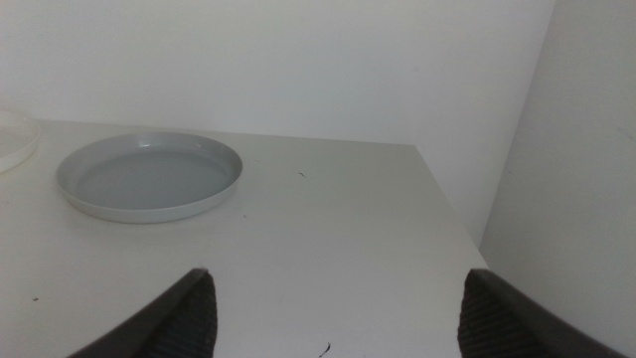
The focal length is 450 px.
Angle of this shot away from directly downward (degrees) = 63°
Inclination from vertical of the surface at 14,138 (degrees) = 86°
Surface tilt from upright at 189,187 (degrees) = 89°
